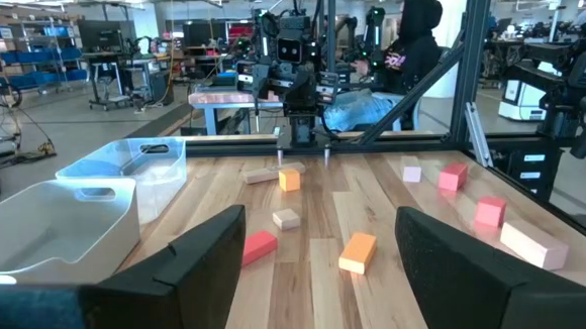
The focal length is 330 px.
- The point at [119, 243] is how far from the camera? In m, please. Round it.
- Approx. 0.38 metres
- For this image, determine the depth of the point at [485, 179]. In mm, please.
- Approx. 587 millimetres
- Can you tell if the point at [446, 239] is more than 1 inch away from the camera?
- Yes
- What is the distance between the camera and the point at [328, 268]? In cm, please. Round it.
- Approx. 37 centimetres
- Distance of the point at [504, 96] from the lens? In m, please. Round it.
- Approx. 3.41 metres
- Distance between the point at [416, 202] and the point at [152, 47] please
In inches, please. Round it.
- Approx. 177 inches
